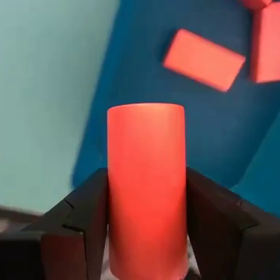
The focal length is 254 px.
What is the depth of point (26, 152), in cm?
27.4
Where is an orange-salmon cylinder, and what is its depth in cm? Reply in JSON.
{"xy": [145, 179], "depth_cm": 8.4}
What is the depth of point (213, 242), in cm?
7.5
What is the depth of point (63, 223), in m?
0.061
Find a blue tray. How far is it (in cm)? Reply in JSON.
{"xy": [267, 148], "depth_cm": 26.0}
